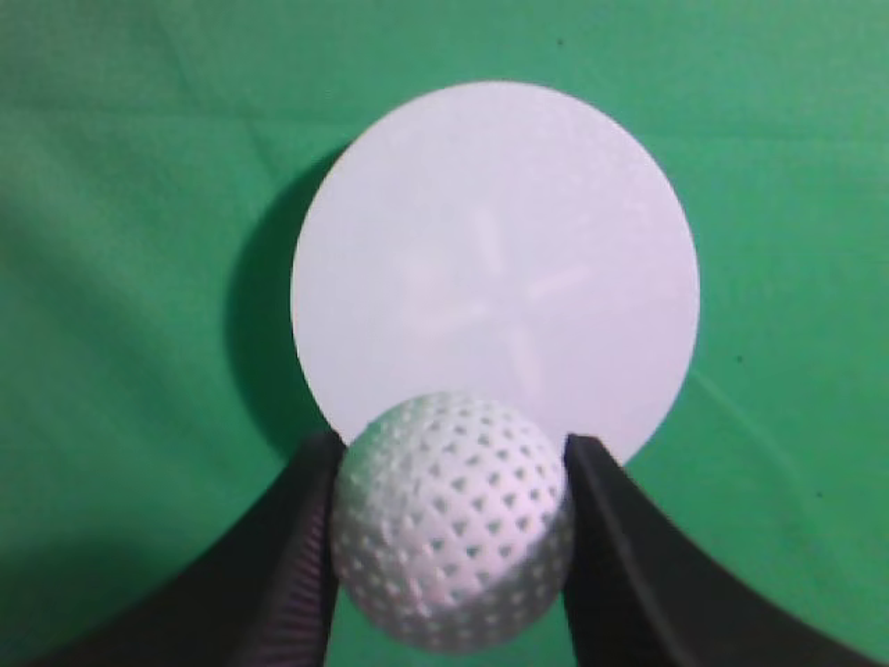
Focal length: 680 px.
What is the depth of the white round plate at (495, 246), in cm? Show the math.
Actual size ≈ 11.8 cm
Edges: (296, 252), (698, 280)
Apparent size = √((698 - 296)² + (280 - 252)²) = 403 px
Distance = focal length × actual size / apparent size = 680 × 11.8 / 403 = 19.9 cm
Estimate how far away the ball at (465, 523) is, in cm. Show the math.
Actual size ≈ 3.5 cm
Edges: (331, 523), (572, 523)
Apparent size = 572 - 331 = 241 px
Distance = focal length × actual size / apparent size = 680 × 3.5 / 241 = 9.9 cm
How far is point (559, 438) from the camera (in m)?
0.200
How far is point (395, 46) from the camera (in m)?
0.206
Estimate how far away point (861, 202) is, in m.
0.206
